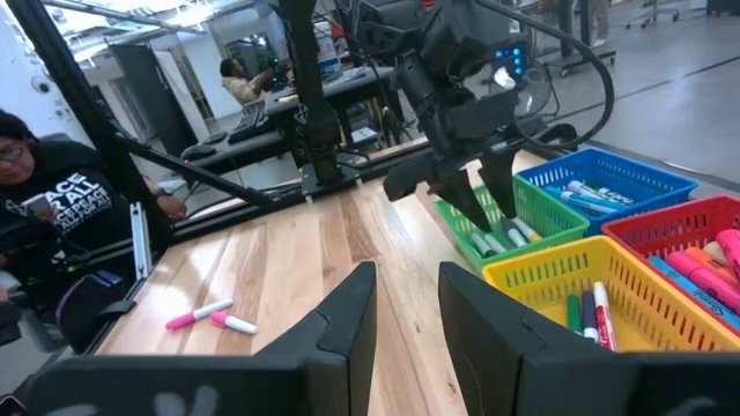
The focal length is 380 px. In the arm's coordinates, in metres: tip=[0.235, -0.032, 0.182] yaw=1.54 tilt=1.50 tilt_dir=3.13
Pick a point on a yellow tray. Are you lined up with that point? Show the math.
Yellow tray: pixel (661, 322)
Going straight down, the gripper lands: below the image
Gap right in the image ≈ 0.166 m
Gap up in the image ≈ 0.118 m
Image right, in the arm's axes = (cos(yaw), sin(yaw)) = (cos(1.54), sin(1.54)) = (0.031, 1.000)
Image up, in the arm's axes = (-sin(yaw), cos(yaw)) = (-1.000, 0.031)
Move = gap right × image right + gap up × image up = 0.166 × (0.031, 1.000) + 0.118 × (-1.000, 0.031) = (-0.113, 0.170) m
Goal = tip + move = (0.235, -0.032) + (-0.113, 0.170) = (0.122, 0.138) m
Distance to move = √((-0.113)² + 0.170²) = 0.204 m
Lined up (within 0.02 m)? 0.204 ≥ 0.02, so no
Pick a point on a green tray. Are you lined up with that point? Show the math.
Green tray: pixel (556, 221)
Going straight down, the gripper lands: below the image
Gap right in the image ≈ 0.151 m
Gap up in the image ≈ 0.256 m
Image right, in the arm's axes = (cos(yaw), sin(yaw)) = (cos(1.54), sin(1.54)) = (0.031, 1.000)
Image up, in the arm's axes = (-sin(yaw), cos(yaw)) = (-1.000, 0.031)
Move = gap right × image right + gap up × image up = 0.151 × (0.031, 1.000) + 0.256 × (-1.000, 0.031) = (-0.251, 0.159) m
Goal = tip + move = (0.235, -0.032) + (-0.251, 0.159) = (-0.016, 0.127) m
Distance to move = √((-0.251)² + 0.159²) = 0.297 m
Lined up (within 0.02 m)? 0.297 ≥ 0.02, so no
